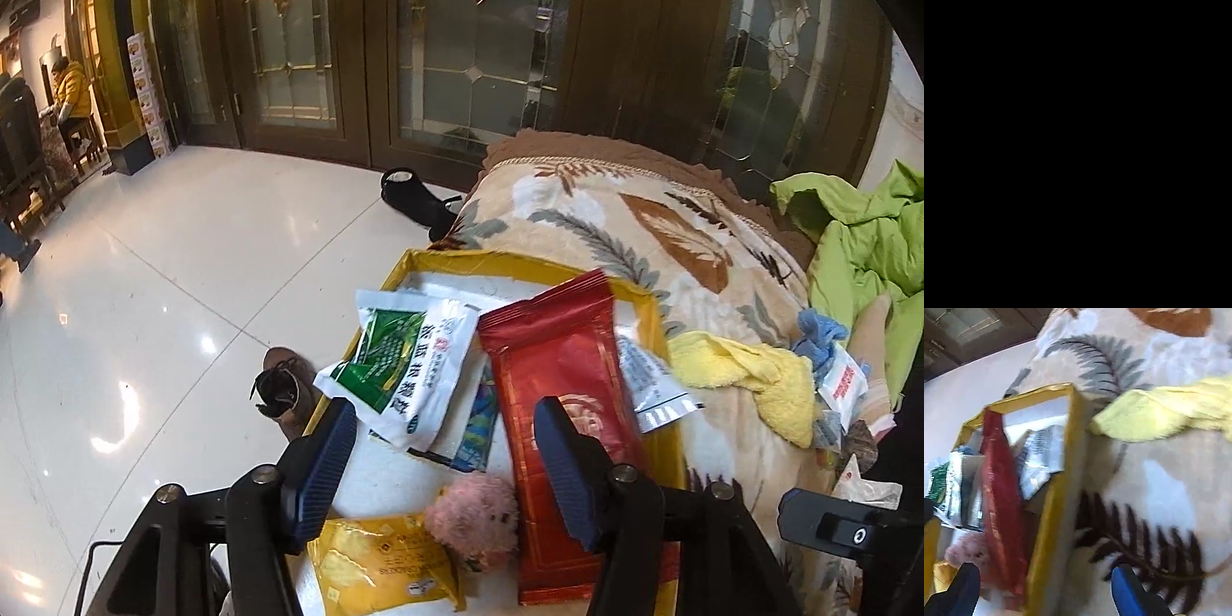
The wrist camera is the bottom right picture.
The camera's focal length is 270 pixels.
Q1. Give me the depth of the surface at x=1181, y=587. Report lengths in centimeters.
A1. ~16.2 centimeters.

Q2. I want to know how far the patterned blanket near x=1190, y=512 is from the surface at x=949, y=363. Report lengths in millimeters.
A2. ~2121 millimeters.

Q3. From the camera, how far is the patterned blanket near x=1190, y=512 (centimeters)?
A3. ~18.5 centimeters.

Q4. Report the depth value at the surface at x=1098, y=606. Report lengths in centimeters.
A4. ~18.2 centimeters.

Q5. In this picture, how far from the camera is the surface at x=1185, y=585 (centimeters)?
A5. ~16.1 centimeters.

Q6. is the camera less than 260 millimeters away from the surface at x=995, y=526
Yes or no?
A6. Yes.

